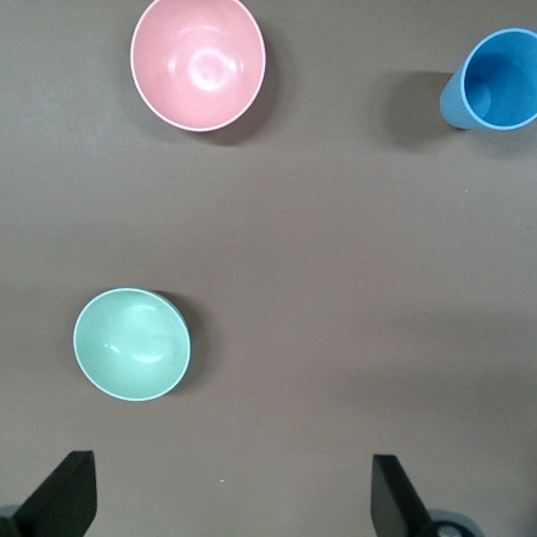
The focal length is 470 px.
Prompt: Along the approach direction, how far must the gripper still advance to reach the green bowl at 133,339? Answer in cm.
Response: Approx. 41.7 cm.

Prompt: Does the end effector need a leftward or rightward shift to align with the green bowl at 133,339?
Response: Left.

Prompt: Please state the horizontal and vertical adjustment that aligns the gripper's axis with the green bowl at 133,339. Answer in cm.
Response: Left 15.4 cm and down 4.6 cm.

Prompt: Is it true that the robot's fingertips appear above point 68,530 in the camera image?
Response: Yes.

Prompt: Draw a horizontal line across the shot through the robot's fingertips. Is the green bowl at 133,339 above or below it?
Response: Above.

